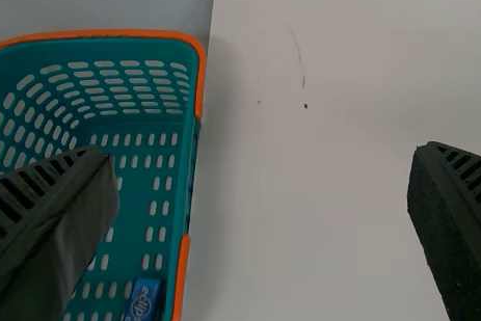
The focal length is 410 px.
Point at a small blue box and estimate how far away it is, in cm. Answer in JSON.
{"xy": [141, 304], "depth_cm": 50.4}
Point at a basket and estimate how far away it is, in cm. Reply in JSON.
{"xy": [43, 95], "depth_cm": 54.5}
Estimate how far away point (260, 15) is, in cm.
57.0
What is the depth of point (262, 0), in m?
0.582
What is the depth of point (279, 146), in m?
0.477
